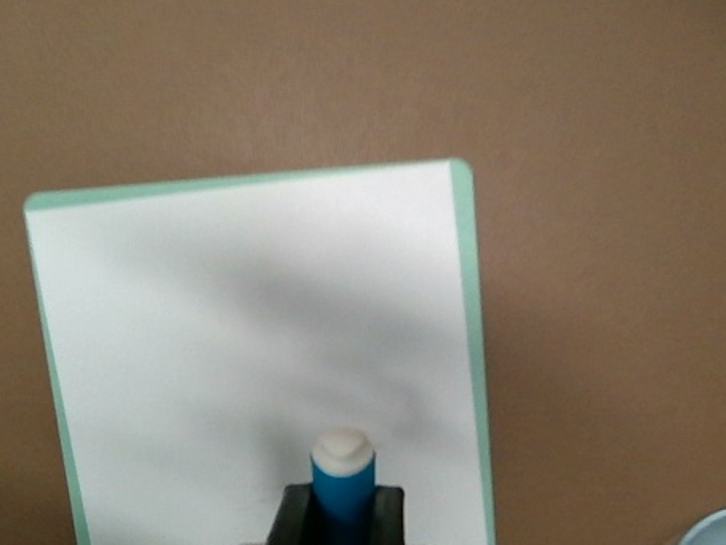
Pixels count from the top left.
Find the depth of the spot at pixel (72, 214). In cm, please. 31.1 cm
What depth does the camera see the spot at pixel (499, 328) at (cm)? 31.9 cm
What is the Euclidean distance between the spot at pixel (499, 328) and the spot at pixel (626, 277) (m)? 0.071 m
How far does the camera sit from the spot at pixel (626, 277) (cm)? 31.8 cm
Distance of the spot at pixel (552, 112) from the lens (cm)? 31.0 cm
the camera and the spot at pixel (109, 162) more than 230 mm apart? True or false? true
